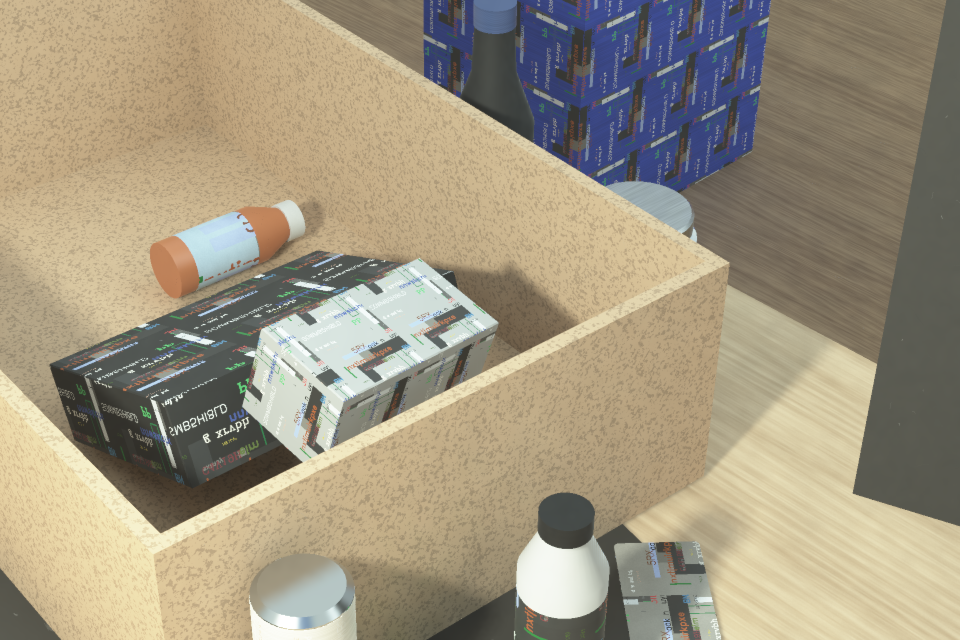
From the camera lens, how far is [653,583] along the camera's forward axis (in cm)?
106.4

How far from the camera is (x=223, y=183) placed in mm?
1424

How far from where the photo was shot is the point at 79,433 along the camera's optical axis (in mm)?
1146

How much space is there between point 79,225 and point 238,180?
13.7 cm

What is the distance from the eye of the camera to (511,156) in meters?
1.163

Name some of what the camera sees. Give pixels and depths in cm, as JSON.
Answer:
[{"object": "bottle", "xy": [562, 575], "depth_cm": 91.9}]

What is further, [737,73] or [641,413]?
[737,73]

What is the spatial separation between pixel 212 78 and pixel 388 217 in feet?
0.800

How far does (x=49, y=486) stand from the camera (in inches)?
36.45

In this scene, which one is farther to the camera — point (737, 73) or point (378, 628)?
point (737, 73)

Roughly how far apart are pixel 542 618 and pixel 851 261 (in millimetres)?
1667

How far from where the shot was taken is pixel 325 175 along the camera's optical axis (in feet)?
4.498

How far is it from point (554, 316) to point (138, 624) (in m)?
0.408

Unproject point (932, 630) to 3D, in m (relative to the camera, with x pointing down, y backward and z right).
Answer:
(0.186, -1.040, 0.271)

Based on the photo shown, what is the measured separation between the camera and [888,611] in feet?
3.453

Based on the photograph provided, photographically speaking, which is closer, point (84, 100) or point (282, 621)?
point (282, 621)

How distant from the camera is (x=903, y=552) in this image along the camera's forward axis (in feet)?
3.590

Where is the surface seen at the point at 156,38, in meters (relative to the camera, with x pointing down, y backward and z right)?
(-0.231, -1.425, -0.265)
